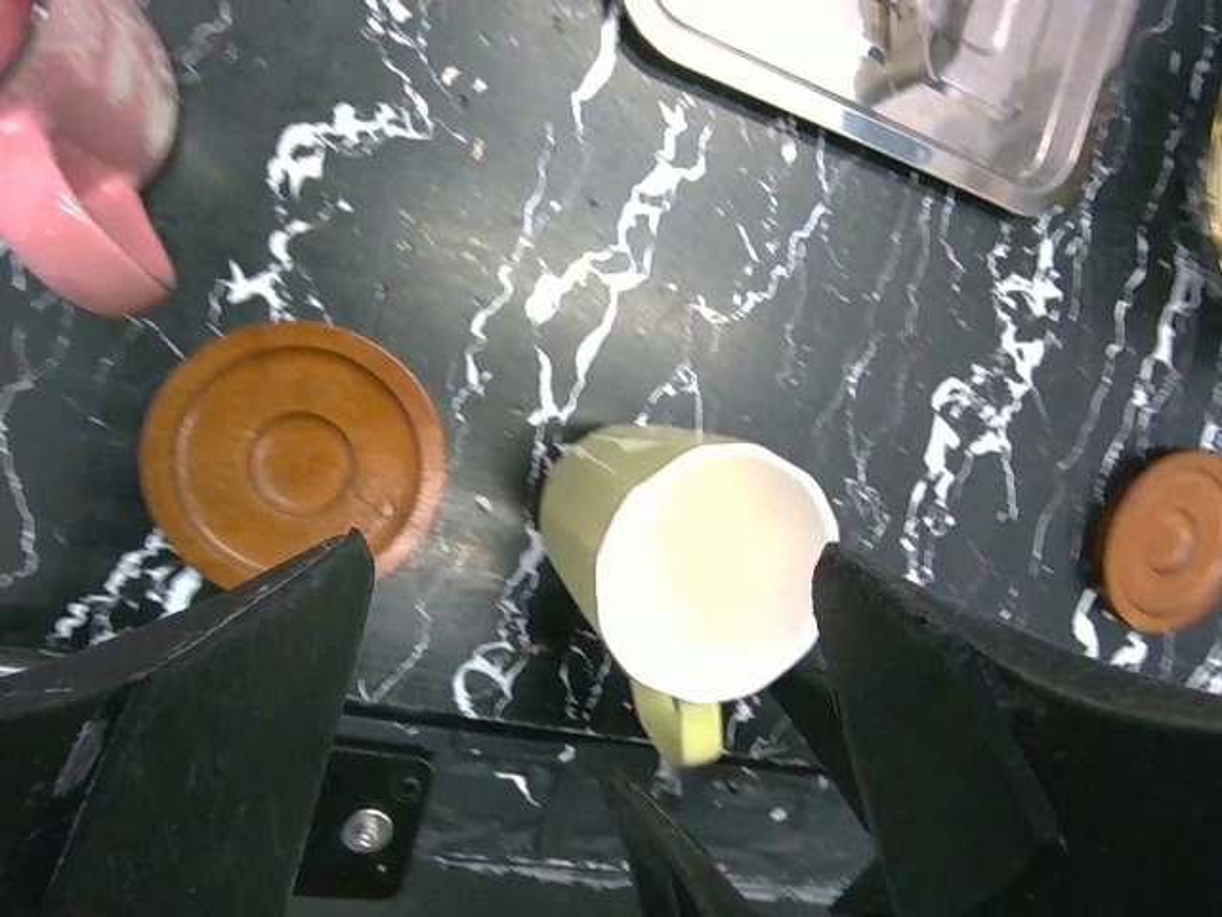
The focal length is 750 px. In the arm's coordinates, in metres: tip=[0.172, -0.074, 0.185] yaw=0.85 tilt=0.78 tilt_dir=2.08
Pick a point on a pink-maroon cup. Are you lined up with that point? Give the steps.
Pink-maroon cup: at (86, 77)
Going straight down, the gripper lands at: (466, 450)
Error right in the image ≈ -0.102 m
Error up in the image ≈ 0.106 m
Image right, in the arm's axes = (cos(yaw), sin(yaw)) = (cos(0.85), sin(0.85)) = (0.660, 0.751)
Image up, in the arm's axes = (-sin(yaw), cos(yaw)) = (-0.751, 0.660)
Move = error right × image right + error up × image up = -0.102 × (0.660, 0.751) + 0.106 × (-0.751, 0.660) = (-0.147, -0.007) m
New position = tip + move = (0.172, -0.074) + (-0.147, -0.007) = (0.025, -0.081) m
Distance to move = √((-0.147)² + (-0.007)²) = 0.147 m
Lined up (within 0.02 m)? 0.147 ≥ 0.02, so no
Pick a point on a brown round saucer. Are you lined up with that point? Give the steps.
Brown round saucer: at (291, 438)
Going straight down, the gripper lands at: (466, 450)
Error right in the image ≈ -0.068 m
Error up in the image ≈ 0.007 m
Image right, in the arm's axes = (cos(yaw), sin(yaw)) = (cos(0.85), sin(0.85)) = (0.660, 0.751)
Image up, in the arm's axes = (-sin(yaw), cos(yaw)) = (-0.751, 0.660)
Move = error right × image right + error up × image up = -0.068 × (0.660, 0.751) + 0.007 × (-0.751, 0.660) = (-0.050, -0.046) m
New position = tip + move = (0.172, -0.074) + (-0.050, -0.046) = (0.122, -0.120) m
Distance to move = √((-0.050)² + (-0.046)²) = 0.068 m
Lined up (within 0.02 m)? 0.068 ≥ 0.02, so no
